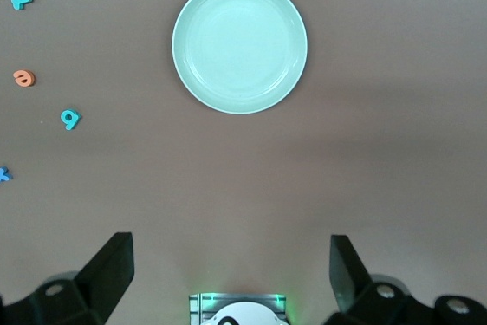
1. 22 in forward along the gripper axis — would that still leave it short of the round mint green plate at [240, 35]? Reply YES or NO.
NO
